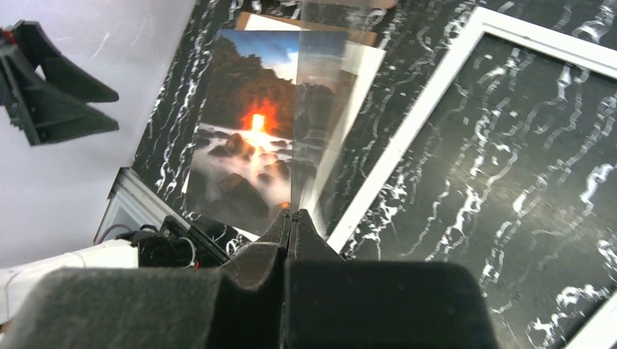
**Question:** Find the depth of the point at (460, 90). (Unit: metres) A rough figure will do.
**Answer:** 0.46

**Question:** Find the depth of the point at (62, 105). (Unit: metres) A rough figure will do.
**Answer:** 0.34

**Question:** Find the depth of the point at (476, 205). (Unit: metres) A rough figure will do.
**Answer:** 0.44

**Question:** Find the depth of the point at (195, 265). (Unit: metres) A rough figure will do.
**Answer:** 0.65

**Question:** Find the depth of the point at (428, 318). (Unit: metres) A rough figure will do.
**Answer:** 0.03

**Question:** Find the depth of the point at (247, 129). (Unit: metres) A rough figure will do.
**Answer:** 0.63

